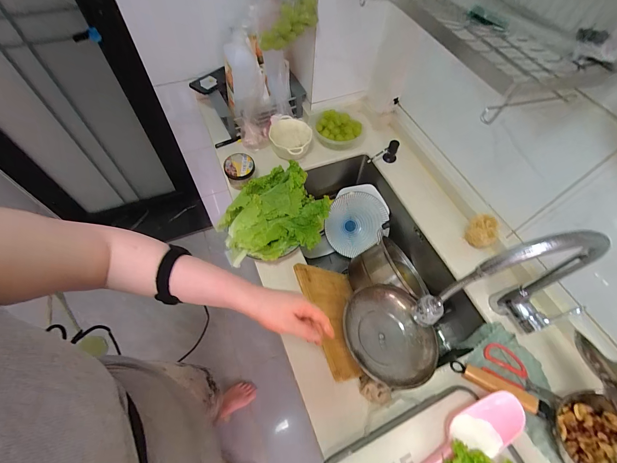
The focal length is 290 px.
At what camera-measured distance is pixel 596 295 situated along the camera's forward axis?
2.122 feet

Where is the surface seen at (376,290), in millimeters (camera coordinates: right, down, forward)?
(164, 140, 705)

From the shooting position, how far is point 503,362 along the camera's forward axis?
62.4cm

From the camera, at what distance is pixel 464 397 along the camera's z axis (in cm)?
57.5

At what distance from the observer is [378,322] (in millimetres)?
697

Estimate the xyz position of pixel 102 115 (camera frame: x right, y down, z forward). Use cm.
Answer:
(-84.4, -47.6, 117.4)

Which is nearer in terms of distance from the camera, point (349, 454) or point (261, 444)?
point (349, 454)

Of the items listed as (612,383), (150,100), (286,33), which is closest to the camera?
(612,383)

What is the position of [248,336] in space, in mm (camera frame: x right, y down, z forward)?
(-300, 521, 1457)

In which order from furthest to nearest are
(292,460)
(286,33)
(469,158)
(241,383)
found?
1. (241,383)
2. (292,460)
3. (469,158)
4. (286,33)

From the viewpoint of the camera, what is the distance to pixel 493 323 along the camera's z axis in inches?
26.62

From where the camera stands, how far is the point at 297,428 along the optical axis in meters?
1.241

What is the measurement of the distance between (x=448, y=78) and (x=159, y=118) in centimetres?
100.0

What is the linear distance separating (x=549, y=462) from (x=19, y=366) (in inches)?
31.58

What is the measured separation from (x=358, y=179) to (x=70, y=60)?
1.082m

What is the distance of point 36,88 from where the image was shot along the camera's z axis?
963 millimetres

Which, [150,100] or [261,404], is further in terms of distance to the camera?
[261,404]

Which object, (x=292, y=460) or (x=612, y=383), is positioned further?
(x=292, y=460)

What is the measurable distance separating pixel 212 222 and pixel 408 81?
1227 millimetres

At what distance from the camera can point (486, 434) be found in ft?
1.683

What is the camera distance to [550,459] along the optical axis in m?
0.549

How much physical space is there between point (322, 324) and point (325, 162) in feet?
1.967

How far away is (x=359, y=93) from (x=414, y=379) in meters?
0.849
